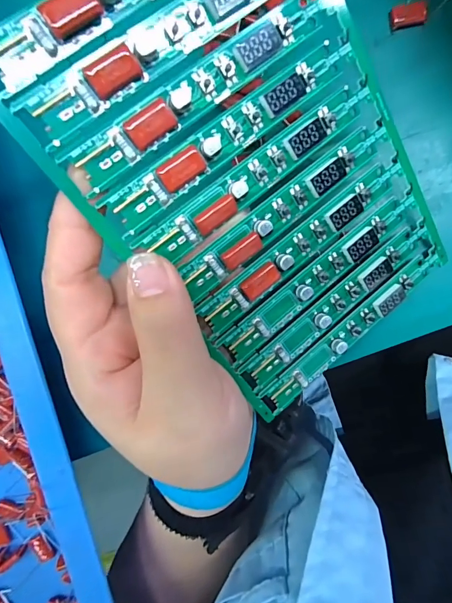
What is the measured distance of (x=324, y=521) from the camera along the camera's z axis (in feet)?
0.560

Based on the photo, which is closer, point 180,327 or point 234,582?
point 180,327

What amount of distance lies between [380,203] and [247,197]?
63 mm

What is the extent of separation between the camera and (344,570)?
154 millimetres

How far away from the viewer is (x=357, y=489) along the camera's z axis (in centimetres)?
19.1

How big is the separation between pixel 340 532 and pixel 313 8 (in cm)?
21.5

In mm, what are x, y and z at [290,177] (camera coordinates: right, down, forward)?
(26, -49, 146)

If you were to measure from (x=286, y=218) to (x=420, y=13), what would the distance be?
0.121m

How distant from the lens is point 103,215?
0.434 ft

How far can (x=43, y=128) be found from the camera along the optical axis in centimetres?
12.2

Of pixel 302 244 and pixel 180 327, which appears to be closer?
pixel 180 327

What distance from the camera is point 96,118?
0.411ft

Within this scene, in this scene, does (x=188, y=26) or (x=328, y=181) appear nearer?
(x=188, y=26)

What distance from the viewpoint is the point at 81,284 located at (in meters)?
0.136

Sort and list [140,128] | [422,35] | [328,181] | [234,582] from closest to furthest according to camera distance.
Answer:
[140,128] → [328,181] → [422,35] → [234,582]

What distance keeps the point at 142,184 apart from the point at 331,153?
2.96 inches

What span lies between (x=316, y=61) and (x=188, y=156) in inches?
2.44

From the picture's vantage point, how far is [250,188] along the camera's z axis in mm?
143

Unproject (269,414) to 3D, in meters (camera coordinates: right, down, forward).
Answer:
(0.021, 0.052, 0.171)

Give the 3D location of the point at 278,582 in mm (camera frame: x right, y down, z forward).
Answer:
(25, 130, 171)

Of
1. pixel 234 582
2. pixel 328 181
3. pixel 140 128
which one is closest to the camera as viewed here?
pixel 140 128

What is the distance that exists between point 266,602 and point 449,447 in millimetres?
126

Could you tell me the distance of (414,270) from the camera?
0.574ft
